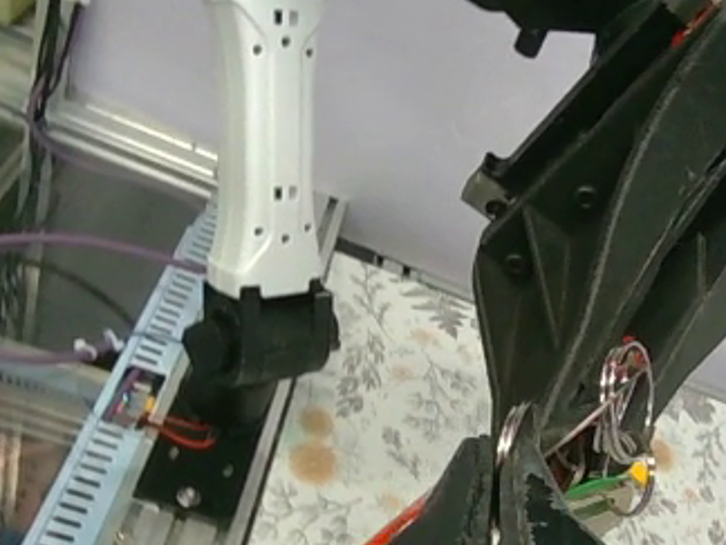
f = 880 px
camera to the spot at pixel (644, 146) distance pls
19.8 cm.

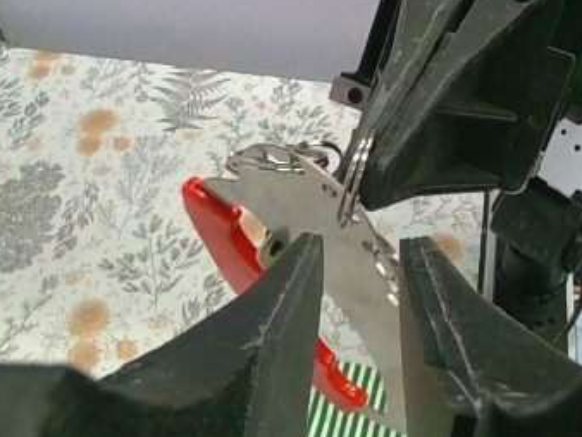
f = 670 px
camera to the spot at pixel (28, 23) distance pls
98.9 cm.

